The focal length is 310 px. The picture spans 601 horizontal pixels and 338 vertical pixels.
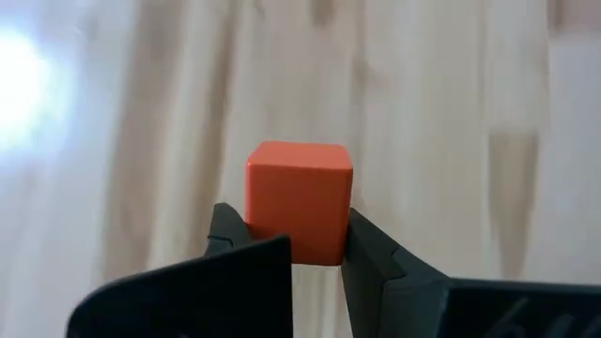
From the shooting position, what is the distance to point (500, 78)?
20.0 centimetres

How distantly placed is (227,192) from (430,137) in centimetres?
14.2

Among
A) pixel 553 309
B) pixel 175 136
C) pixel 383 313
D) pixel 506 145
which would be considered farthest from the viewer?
pixel 175 136

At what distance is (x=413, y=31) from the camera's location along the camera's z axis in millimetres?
212

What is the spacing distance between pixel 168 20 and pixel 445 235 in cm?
25.6

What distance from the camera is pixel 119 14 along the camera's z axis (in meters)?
0.243

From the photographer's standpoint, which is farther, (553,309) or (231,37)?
(231,37)

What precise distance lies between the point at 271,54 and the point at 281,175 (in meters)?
0.164

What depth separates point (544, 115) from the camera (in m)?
0.194

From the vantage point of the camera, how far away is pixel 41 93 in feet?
0.787

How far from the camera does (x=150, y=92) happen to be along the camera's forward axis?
22.9 cm

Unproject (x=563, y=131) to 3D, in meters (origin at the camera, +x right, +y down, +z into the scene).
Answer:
(0.166, -0.025, 0.191)

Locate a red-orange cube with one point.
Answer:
(299, 213)

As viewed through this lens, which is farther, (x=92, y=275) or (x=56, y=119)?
(x=56, y=119)

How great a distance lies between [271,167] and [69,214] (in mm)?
217

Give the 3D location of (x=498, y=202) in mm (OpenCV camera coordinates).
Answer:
(123, 19, 190)

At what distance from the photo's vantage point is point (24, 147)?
23.4 centimetres

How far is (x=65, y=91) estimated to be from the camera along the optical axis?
0.238 meters
